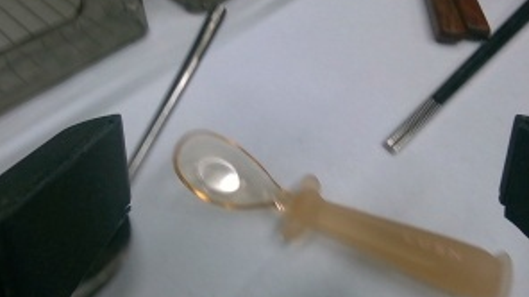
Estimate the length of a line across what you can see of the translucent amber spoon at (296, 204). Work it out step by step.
True size ≈ 13.9 cm
Edge pixels: (175, 154), (507, 292)
Apparent size = √((507 - 175)² + (292 - 154)²) = 360 px
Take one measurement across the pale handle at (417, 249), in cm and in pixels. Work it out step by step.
True size ≈ 8.4 cm
Edge pixels: (284, 203), (509, 282)
Apparent size = √((509 - 284)² + (282 - 203)²) = 238 px
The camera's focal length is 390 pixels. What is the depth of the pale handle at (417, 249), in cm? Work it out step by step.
Depth = focal length · true size / apparent size = 390 · 8.4 / 238 = 13.8 cm
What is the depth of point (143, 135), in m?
0.18
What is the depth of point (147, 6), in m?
0.24
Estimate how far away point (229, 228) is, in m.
0.15
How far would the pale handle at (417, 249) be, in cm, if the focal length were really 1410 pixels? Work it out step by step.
Depth = focal length · true size / apparent size = 1410 · 8.4 / 238 = 49.8 cm
